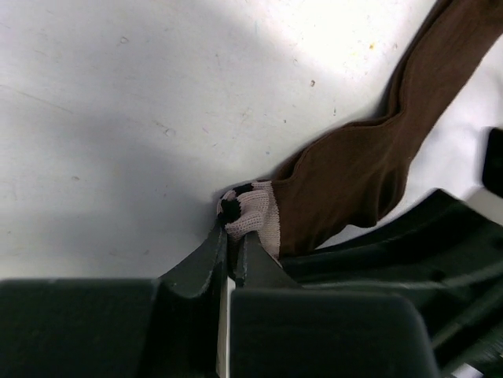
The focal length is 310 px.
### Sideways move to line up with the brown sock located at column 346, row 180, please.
63 millimetres to the right.

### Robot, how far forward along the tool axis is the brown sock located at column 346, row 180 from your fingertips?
40 millimetres.

